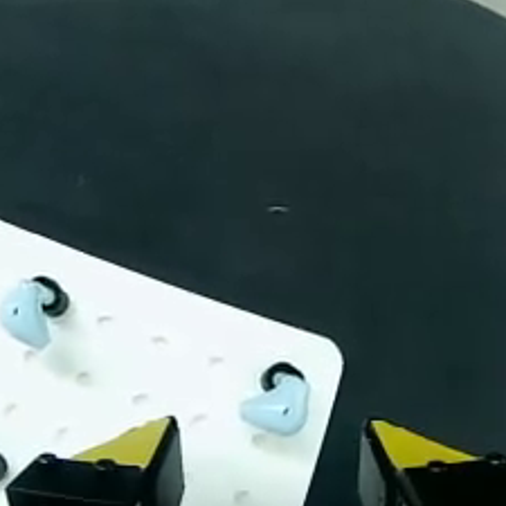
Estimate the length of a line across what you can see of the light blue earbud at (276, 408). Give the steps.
Physical size ≈ 1.7 cm
Endpoints: (266, 429), (295, 370)
Apparent size = sqrt((295 - 266)^2 + (429 - 370)^2) = 66 px
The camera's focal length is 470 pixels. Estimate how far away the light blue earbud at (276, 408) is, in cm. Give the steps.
Distance = focal length * physical size / apparent size = 470 * 1.7 / 66 = 12.1 cm
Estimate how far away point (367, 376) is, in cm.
16.6
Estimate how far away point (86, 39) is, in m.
0.198
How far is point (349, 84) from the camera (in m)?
0.214
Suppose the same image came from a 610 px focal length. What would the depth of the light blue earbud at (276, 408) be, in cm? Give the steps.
Distance = focal length * physical size / apparent size = 610 * 1.7 / 66 = 15.7 cm
